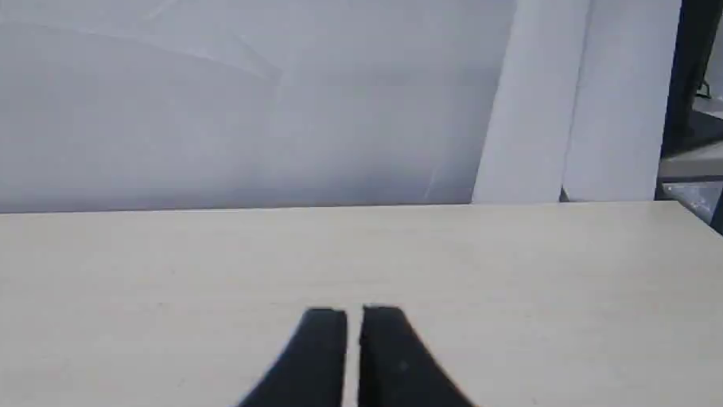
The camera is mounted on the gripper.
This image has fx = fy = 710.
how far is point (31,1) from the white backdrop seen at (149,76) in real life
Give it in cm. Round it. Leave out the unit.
12

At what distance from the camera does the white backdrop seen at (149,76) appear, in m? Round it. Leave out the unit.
0.68

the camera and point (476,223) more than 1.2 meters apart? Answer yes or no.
No.

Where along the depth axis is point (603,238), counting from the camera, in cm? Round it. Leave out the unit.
73

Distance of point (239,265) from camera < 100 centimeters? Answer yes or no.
Yes.

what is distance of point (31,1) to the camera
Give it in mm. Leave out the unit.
635

